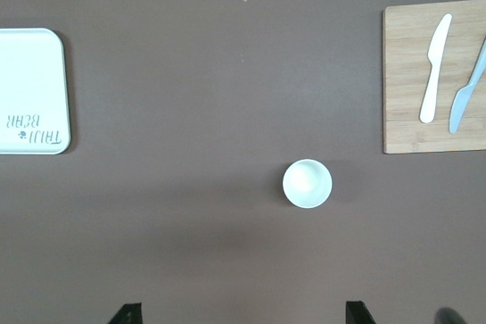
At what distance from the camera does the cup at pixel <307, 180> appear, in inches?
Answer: 23.7
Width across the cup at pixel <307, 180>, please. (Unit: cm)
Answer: 7.9
